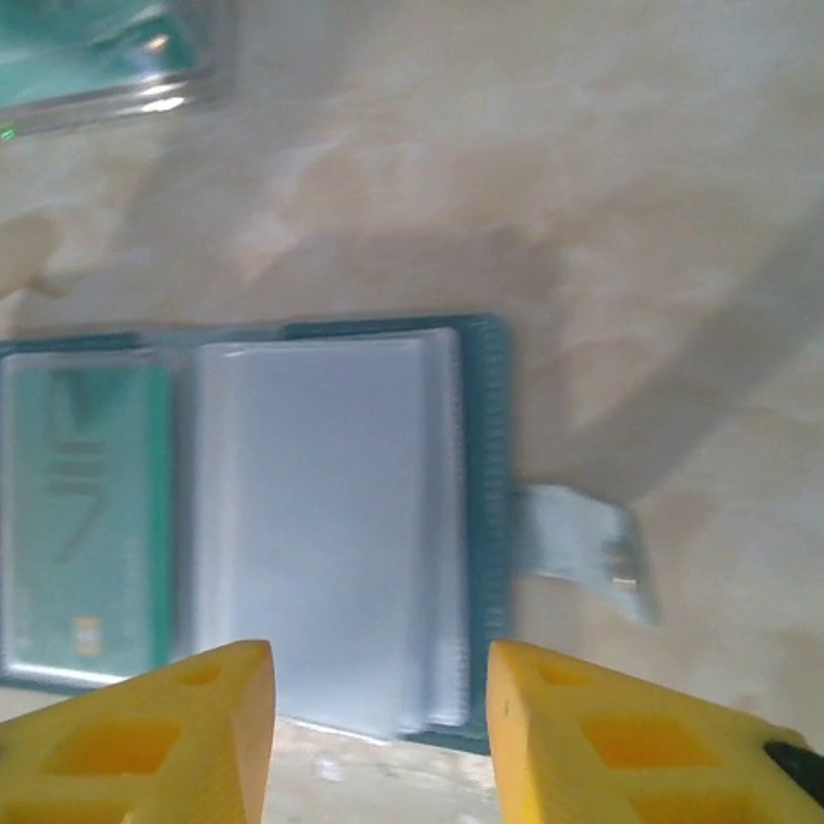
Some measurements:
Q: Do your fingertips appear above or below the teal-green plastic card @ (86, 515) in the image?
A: below
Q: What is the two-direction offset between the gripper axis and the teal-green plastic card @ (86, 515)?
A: left by 8.2 cm, then down by 3.3 cm
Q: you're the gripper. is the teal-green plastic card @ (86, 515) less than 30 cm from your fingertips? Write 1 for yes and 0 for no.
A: 1
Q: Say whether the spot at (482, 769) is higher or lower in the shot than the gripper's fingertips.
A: lower
